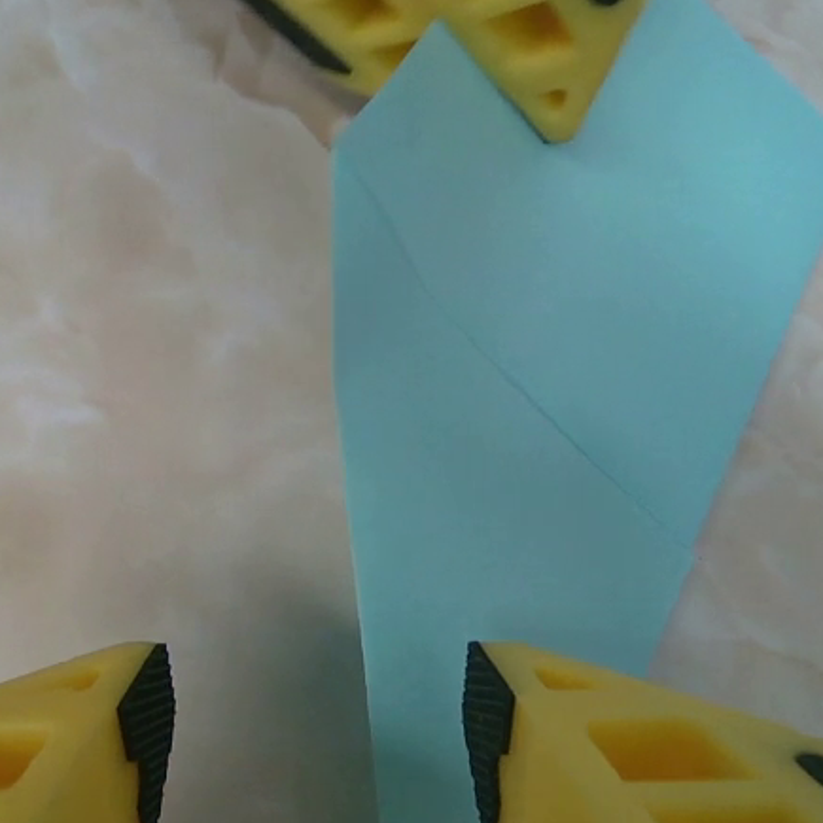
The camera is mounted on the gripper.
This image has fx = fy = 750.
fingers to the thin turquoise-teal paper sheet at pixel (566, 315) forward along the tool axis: 7 cm
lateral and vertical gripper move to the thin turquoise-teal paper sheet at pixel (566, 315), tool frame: 5 cm to the right; 2 cm up
